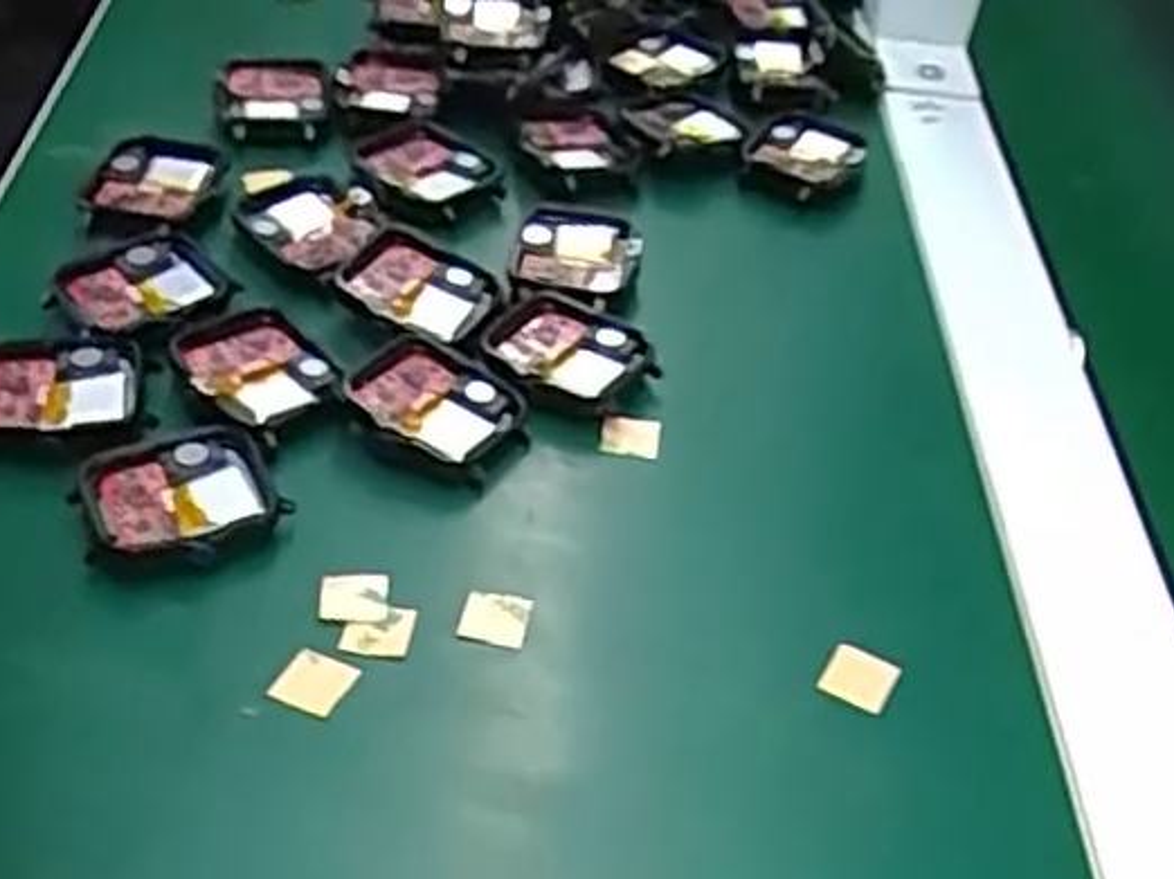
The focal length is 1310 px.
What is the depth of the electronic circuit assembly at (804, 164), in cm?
46.4
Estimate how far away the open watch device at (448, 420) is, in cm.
35.4
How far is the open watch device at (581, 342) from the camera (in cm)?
37.8
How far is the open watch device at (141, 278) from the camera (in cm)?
37.6
